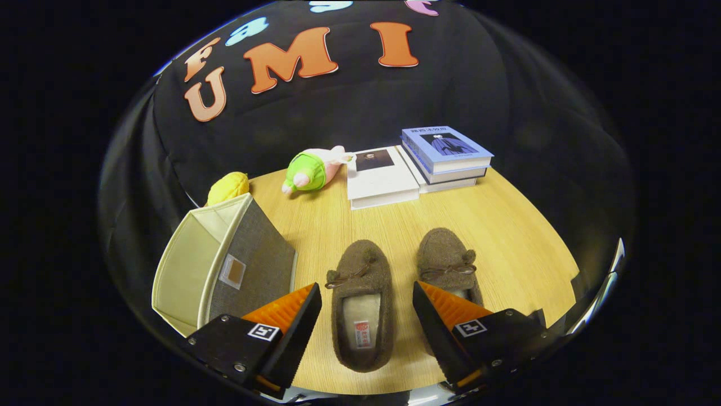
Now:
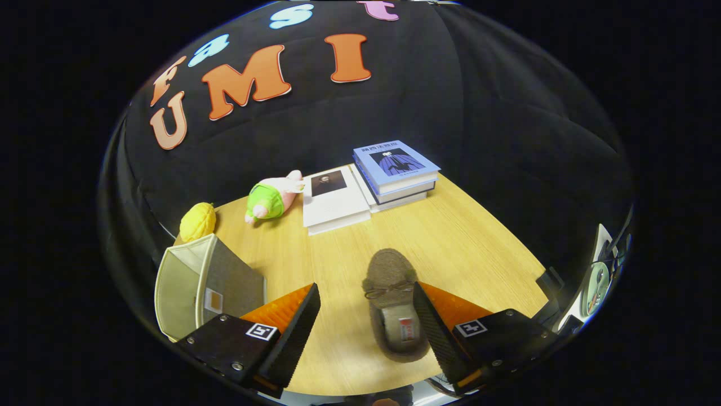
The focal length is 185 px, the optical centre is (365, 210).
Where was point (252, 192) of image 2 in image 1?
[293, 161]
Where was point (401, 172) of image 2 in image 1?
[455, 154]
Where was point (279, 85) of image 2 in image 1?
[325, 64]
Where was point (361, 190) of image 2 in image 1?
[409, 169]
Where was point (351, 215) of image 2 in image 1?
[399, 192]
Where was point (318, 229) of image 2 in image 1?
[362, 204]
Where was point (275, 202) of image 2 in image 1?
[318, 173]
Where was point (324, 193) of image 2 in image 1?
[370, 168]
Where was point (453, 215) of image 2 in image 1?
[502, 204]
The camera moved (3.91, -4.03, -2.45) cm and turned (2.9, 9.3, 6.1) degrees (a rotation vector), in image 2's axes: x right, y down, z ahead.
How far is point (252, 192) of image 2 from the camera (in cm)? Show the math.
In image 1: (293, 161)
Lens distortion: too large to triangulate
Depth by eye ≈ 42.6 cm
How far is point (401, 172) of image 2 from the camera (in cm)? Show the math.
In image 1: (455, 154)
Lens distortion: too large to triangulate
Depth by eye ≈ 40.9 cm
